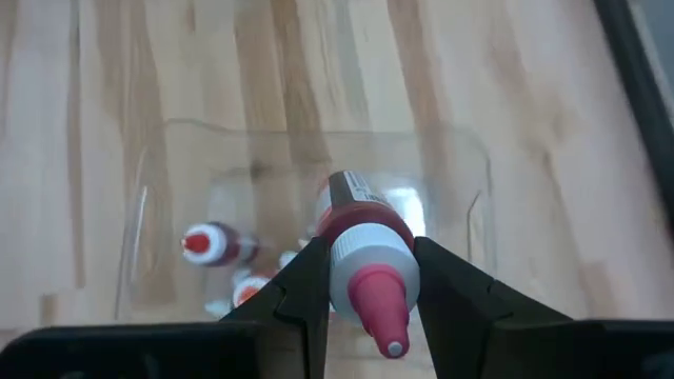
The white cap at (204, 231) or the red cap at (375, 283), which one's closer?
red cap

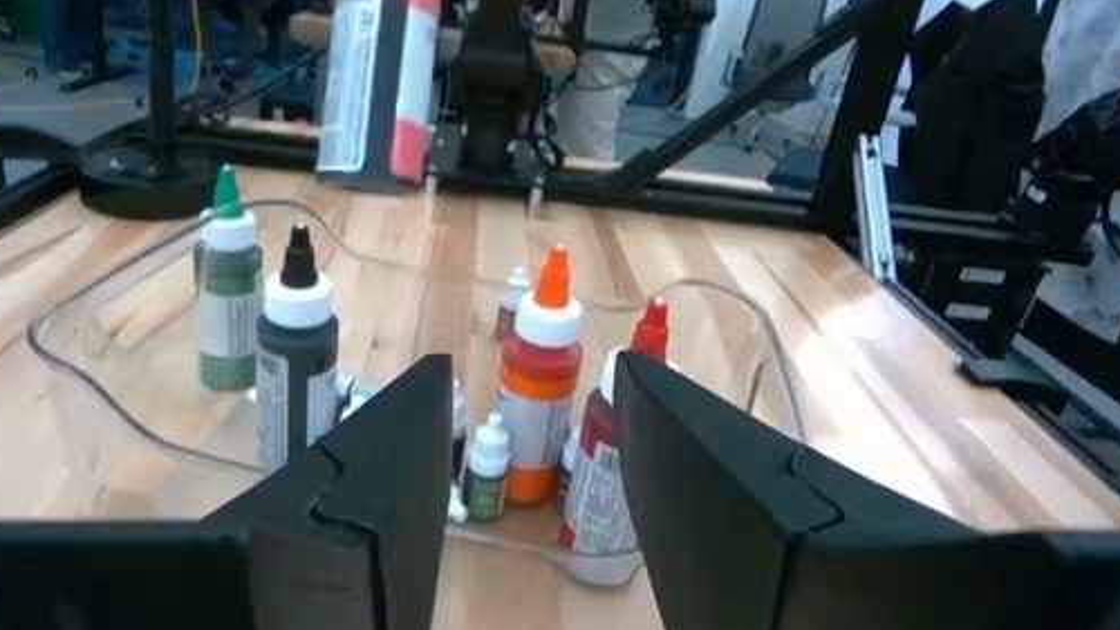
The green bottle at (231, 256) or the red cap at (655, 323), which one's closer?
red cap

